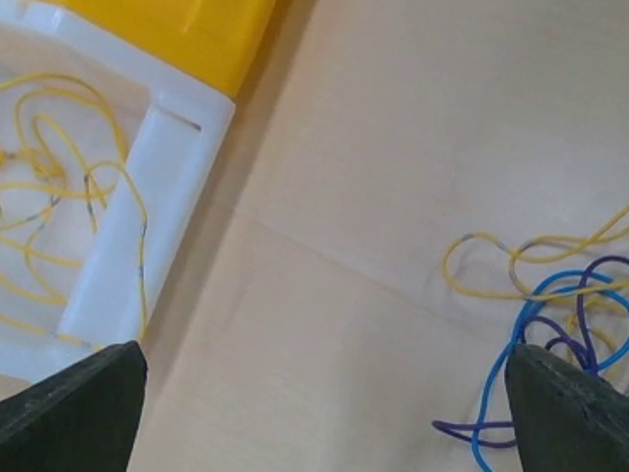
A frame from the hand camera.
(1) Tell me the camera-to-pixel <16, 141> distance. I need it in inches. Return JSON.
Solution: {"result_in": 12.5}
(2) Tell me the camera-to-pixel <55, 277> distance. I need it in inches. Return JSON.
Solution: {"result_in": 11.5}
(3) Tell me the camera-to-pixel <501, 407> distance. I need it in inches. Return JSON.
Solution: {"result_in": 8.7}
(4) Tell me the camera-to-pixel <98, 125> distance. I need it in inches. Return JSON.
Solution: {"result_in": 11.9}
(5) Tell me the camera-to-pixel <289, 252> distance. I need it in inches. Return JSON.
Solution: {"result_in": 10.4}
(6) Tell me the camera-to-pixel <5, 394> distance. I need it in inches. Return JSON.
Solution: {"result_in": 11.5}
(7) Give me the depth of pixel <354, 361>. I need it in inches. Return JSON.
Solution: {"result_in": 9.6}
